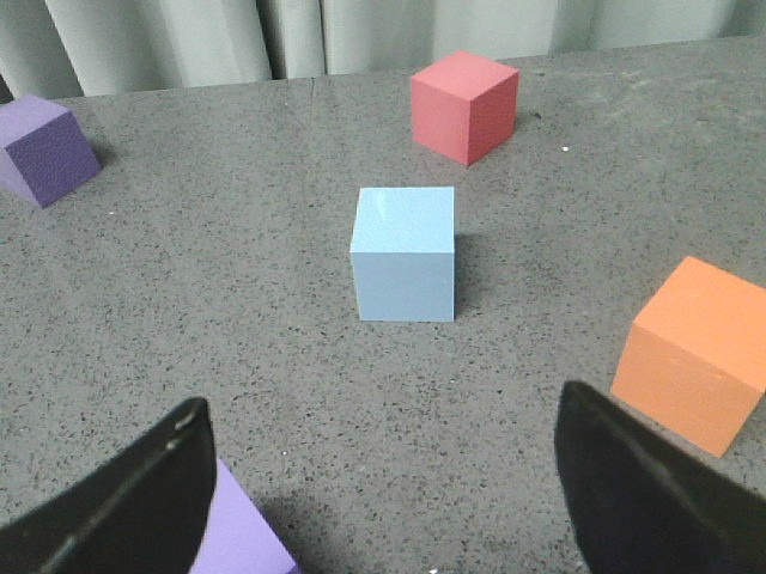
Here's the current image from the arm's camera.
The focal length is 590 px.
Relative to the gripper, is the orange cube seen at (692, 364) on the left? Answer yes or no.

No.

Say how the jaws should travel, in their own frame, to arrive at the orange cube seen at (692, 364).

139 mm right; 63 mm down; 143 mm forward.

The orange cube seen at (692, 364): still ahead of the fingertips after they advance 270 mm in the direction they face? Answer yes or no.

No.

